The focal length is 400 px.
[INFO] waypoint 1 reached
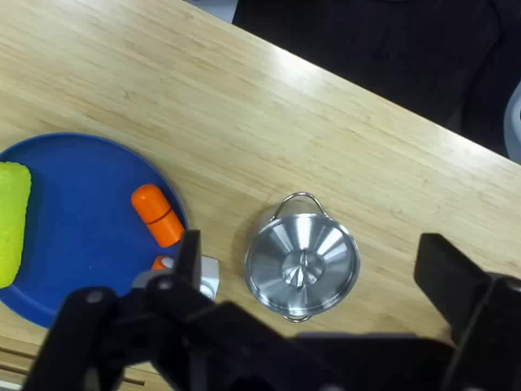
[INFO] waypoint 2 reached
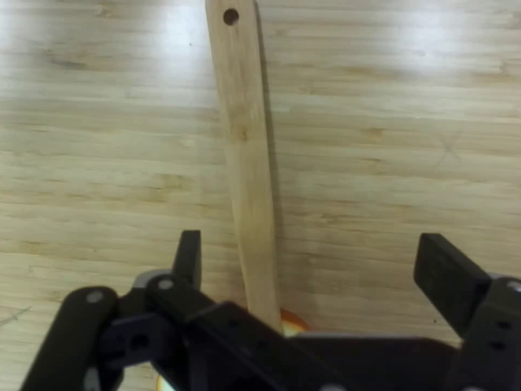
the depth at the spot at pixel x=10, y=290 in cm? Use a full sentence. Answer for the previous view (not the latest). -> The picture puts the spot at pixel x=10, y=290 at a depth of 46.1 centimetres.
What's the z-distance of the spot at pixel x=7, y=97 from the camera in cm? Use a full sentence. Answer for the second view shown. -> The picture puts the spot at pixel x=7, y=97 at a depth of 21.4 centimetres.
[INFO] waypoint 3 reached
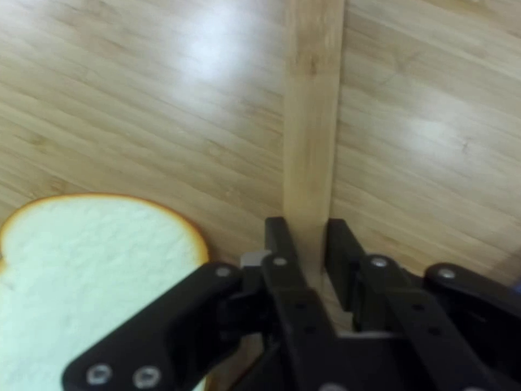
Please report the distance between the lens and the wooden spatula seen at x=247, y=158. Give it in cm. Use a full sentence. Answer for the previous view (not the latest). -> Judging by eye, the wooden spatula seen at x=247, y=158 is 20.1 centimetres from the camera.
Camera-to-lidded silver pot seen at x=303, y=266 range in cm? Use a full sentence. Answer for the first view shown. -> Judging by eye, the lidded silver pot seen at x=303, y=266 is 41.8 centimetres from the camera.
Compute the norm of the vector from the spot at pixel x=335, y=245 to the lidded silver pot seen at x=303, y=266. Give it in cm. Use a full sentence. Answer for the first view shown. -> The estimated distance from the lidded silver pot seen at x=303, y=266 to the spot at pixel x=335, y=245 is 4.0 centimetres.
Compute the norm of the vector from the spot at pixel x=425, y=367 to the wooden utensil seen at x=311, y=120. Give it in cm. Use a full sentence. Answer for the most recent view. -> From the spot at pixel x=425, y=367 to the wooden utensil seen at x=311, y=120 it is 10.1 centimetres.
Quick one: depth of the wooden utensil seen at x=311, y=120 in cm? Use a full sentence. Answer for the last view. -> The wooden utensil seen at x=311, y=120 sits 15.8 centimetres from the camera.
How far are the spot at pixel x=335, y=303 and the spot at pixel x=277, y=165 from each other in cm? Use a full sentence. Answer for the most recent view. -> The spot at pixel x=277, y=165 lies at a distance from the spot at pixel x=335, y=303 of about 6.9 centimetres.
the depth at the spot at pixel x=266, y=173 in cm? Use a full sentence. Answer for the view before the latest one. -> From where the picture was taken, the spot at pixel x=266, y=173 is about 20.4 centimetres away.
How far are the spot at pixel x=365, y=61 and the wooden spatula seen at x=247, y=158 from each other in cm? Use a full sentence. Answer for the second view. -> The estimated distance from the wooden spatula seen at x=247, y=158 to the spot at pixel x=365, y=61 is 7.5 centimetres.
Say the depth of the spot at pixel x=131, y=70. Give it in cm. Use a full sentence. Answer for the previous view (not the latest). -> The scene depth at the spot at pixel x=131, y=70 is 20.7 centimetres.
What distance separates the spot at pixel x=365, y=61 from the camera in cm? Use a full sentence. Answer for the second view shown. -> The scene depth at the spot at pixel x=365, y=61 is 20.0 centimetres.
